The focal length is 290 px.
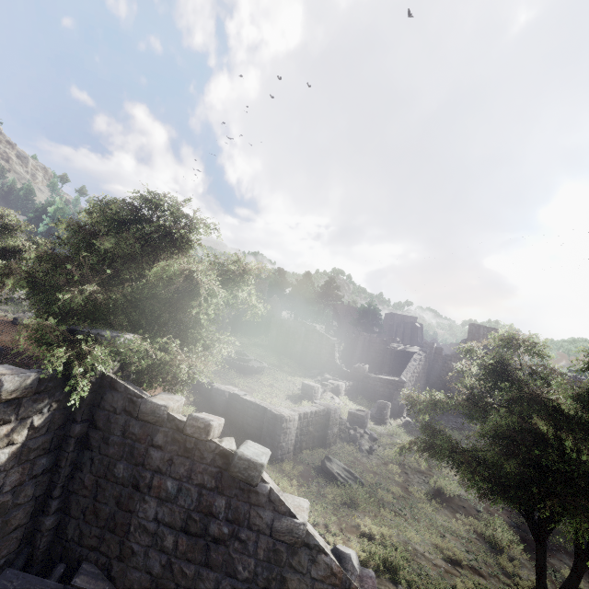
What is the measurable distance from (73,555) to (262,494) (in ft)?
14.8

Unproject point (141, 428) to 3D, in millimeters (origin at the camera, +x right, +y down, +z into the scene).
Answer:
(-3524, 3080, 6773)

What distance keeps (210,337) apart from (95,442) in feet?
19.6

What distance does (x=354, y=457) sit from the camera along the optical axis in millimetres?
18766

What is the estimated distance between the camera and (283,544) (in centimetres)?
598

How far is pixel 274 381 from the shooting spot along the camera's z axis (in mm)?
29062

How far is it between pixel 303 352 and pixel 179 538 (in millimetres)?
34299

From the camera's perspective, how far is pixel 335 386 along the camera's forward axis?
29969 millimetres

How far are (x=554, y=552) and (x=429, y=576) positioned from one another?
7.93 metres

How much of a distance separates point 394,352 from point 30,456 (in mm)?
41053

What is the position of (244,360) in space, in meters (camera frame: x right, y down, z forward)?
(-5.13, 6.72, 30.09)

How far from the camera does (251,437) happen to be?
16984 millimetres

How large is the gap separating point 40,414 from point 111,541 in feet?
10.5

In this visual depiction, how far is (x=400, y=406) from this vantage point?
3092cm

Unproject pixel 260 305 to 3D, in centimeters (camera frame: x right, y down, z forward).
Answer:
(-137, 43, 1202)

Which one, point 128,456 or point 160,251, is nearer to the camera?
point 128,456

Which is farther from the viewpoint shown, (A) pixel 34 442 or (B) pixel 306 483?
(B) pixel 306 483

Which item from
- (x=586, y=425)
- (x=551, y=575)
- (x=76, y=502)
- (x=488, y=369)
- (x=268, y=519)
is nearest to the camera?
(x=268, y=519)

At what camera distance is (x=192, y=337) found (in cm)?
1056

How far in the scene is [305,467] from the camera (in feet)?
52.0

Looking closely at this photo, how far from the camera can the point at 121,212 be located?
31.9ft

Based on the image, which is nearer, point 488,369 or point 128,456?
point 128,456

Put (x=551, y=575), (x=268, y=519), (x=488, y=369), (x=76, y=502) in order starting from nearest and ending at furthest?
(x=268, y=519) → (x=76, y=502) → (x=488, y=369) → (x=551, y=575)
